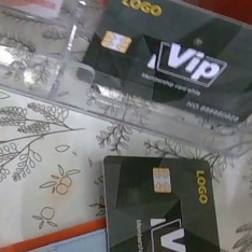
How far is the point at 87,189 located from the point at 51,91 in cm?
4.9

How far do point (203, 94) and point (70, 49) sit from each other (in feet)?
0.218

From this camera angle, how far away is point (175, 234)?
0.611ft

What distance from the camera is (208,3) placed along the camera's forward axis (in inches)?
7.49

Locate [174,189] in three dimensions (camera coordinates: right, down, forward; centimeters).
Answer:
(2.1, 2.9, 19.3)

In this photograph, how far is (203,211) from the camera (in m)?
0.196

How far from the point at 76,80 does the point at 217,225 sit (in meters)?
0.094

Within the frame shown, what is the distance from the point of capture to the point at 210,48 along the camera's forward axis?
0.606 feet

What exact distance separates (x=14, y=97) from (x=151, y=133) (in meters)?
0.067

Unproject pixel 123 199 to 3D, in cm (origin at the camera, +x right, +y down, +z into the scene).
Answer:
(-0.1, 3.2, 18.2)

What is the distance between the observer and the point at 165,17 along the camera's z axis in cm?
17.4

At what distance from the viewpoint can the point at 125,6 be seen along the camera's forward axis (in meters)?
0.171

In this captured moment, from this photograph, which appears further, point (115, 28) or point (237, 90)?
point (237, 90)

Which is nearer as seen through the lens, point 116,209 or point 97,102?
point 116,209

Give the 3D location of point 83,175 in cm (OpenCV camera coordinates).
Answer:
(-1.9, 2.2, 19.1)

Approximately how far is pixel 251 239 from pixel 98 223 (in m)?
0.076

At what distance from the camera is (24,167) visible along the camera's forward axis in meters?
0.182

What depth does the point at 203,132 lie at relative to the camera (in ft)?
0.718

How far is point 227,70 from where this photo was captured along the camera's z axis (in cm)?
19.4

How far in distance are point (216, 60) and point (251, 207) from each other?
0.247ft

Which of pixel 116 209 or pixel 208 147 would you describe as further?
pixel 208 147
